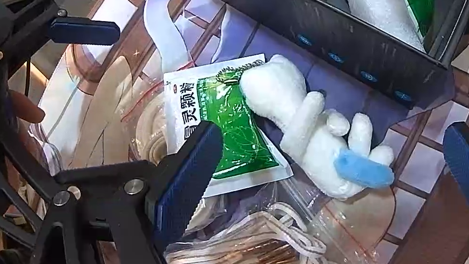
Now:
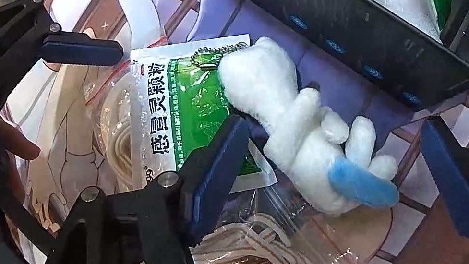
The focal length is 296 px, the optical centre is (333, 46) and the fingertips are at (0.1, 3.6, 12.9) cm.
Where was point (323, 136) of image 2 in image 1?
[328, 131]
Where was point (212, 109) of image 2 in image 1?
[236, 116]
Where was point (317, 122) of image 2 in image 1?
[322, 120]
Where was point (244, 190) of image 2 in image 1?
[265, 183]
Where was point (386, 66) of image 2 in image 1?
[378, 71]
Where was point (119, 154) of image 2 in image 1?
[152, 160]
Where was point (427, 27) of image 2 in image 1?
[410, 35]
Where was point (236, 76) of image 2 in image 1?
[255, 88]
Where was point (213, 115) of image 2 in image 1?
[238, 121]
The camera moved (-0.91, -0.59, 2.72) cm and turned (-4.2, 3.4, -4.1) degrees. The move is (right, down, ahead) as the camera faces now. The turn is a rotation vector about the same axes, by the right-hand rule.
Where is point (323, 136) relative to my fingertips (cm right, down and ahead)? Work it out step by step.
In image 1: (328, 131)
Lens distortion: small
With the camera's turn undone = (328, 131) rotated by (4.2, -3.4, 4.1) degrees = (305, 107)
Parallax in y = 107 − 136 = -29 px
Pixels from centre = 107 − 46 = 61 px
Depth = (focal length × move down − pixels from centre × move ahead) ÷ parallax = (296 × (-0.59) − 61 × 2.72) ÷ (-29) = (-174.64 − 165.92) ÷ (-29) = -340.56 ÷ (-29) = 11.7 cm
Right of the camera = (x − centre x) × depth ÷ focal length = (323 − 333) × 11.7 ÷ 296 = -0.4 cm
Down from the camera = (y − centre y) × depth ÷ focal length = (136 − 46) × 11.7 ÷ 296 = 3.6 cm
From the fingertips = (right, down, depth) − fingertips = (-0.4, 3.6, 11.7) − (0.1, 3.6, 12.9) = (-0.5, 0.0, -1.2) cm
Is that point where the fingertips would close? yes
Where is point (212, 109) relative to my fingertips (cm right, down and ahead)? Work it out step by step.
In image 1: (236, 116)
Lens distortion: large, but it mostly cancels out here
With the camera's turn undone = (236, 116) rotated by (4.2, -3.4, 4.1) degrees = (214, 87)
Parallax in y = 87 − 109 = -22 px
Pixels from centre = 87 − 46 = 41 px
Depth = (focal length × move down − pixels from centre × move ahead) ÷ parallax = (296 × (-0.59) − 41 × 2.72) ÷ (-22) = (-174.64 − 111.52) ÷ (-22) = -286.16 ÷ (-22) = 13.0 cm
Right of the camera ≈ -5.8 cm
Down from the camera ≈ 3.0 cm
From the fingertips = (right, down, depth) − fingertips = (-5.8, 3.0, 13.0) − (0.1, 3.6, 12.9) = (-5.9, -0.6, 0.1) cm
Is that point where the fingertips would close? no
